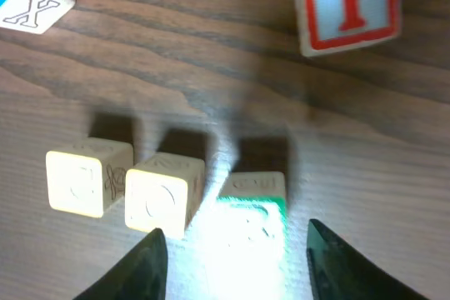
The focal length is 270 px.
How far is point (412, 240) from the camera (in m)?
0.14
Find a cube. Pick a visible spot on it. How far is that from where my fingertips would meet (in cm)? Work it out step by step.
Where the fingertips would meet: at (228, 248), depth ~ 9.5 cm
Cube: at (87, 165), depth ~ 12.5 cm
Ahead = object depth - fingertip depth = 12.5 - 9.5 = 3.0 cm
Right of the fingertips ~ -6.5 cm
Down from the fingertips ~ -2.7 cm
Total distance = sqrt(ahead**2 + right**2 + down**2) = sqrt(3.0**2 + (-6.5)**2 + (-2.7)**2) = 7.7 cm
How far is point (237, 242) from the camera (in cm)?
11.9
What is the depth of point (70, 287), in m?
0.19
